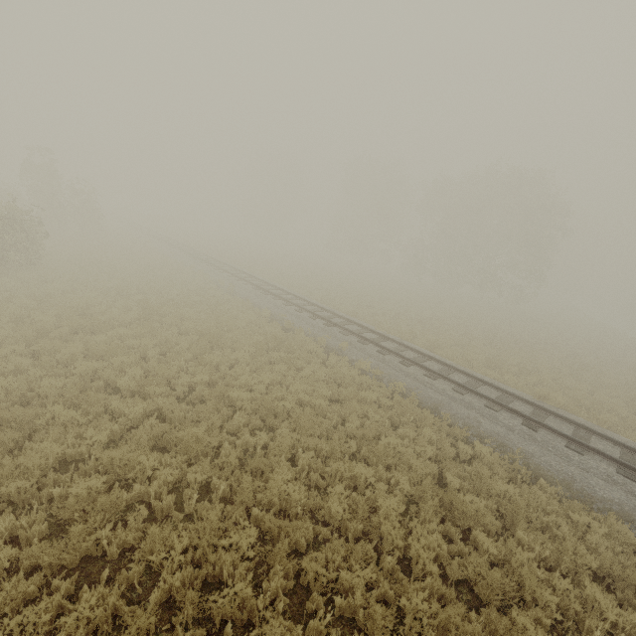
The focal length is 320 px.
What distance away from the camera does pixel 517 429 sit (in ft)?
33.9

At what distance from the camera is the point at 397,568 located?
553cm

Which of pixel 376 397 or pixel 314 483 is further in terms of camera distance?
pixel 376 397

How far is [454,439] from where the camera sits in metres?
10.0

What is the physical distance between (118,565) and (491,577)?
6.08 meters

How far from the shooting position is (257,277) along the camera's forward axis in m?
25.0

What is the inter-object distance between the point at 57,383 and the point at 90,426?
6.43 ft

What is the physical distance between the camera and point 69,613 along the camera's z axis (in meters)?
4.26

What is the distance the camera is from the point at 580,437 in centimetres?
1041

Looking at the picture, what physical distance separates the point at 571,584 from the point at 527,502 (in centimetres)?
157

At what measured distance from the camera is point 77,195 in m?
31.3

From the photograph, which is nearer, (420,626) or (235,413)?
(420,626)

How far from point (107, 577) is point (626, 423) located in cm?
1752

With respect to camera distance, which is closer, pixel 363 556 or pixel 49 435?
pixel 363 556

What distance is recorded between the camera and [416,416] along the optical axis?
33.5 feet

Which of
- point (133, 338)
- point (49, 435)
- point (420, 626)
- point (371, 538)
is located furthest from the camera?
point (133, 338)

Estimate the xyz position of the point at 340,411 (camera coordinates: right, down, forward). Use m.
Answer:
(0.71, 2.97, 10.06)

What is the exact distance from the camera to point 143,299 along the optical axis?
15.7 metres

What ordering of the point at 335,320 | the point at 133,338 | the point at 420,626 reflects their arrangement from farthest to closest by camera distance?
the point at 335,320
the point at 133,338
the point at 420,626
